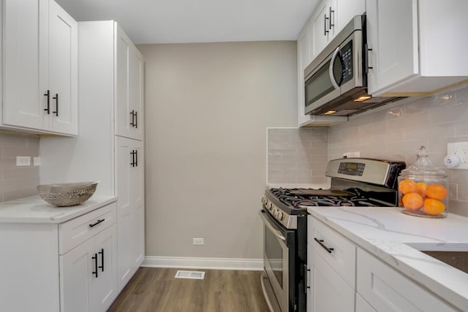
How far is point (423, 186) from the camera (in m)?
1.089
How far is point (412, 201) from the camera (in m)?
1.092
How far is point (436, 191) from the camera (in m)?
1.040
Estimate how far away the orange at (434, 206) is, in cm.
103.0
